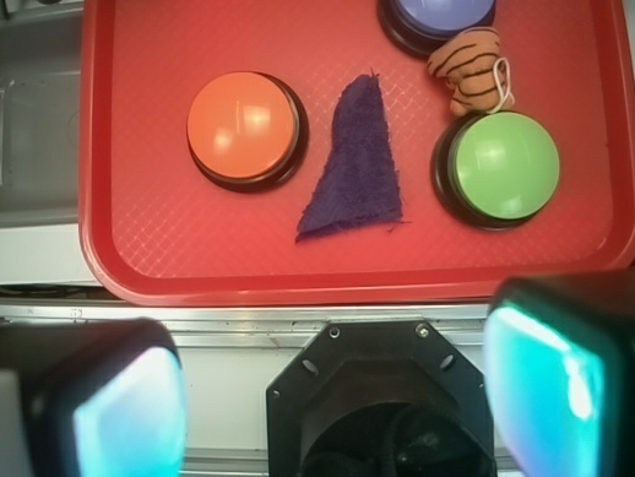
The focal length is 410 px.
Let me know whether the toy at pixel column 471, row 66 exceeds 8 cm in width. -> No.
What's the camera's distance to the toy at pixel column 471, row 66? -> 0.260 m or so.
